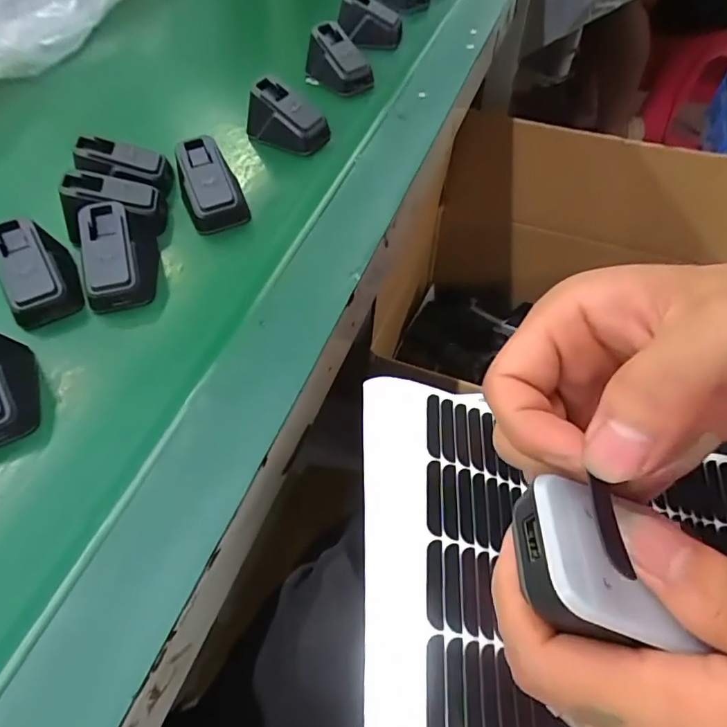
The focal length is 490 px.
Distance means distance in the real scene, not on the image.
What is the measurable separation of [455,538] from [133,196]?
0.326 meters

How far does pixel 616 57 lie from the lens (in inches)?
53.07

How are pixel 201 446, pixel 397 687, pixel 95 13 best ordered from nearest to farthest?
pixel 397 687
pixel 201 446
pixel 95 13

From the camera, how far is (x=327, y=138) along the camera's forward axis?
16.83 inches

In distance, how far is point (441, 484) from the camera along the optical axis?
249 mm

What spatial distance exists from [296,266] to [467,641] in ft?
0.794

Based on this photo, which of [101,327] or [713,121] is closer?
[101,327]

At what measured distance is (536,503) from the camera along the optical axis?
0.148 meters

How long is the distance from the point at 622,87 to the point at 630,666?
159.9cm

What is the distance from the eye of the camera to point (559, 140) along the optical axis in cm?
67.0

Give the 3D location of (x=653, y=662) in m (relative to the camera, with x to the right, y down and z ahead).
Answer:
(0.075, 0.077, 0.127)

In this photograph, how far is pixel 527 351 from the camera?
168 millimetres

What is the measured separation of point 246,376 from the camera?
291 millimetres

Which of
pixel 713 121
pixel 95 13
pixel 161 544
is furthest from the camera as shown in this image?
pixel 713 121

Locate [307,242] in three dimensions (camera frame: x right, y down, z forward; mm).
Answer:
(-40, -86, 349)

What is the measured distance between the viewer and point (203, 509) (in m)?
0.248

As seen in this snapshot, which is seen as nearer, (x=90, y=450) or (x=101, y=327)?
(x=90, y=450)

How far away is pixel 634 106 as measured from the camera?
1403 mm

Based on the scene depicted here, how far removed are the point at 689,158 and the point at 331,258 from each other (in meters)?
0.587

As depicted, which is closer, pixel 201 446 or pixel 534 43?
pixel 201 446

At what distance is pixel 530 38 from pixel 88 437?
2.821 ft

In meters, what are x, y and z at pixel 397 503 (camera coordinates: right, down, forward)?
(0.016, 0.067, 0.237)

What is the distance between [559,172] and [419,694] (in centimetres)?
68.9
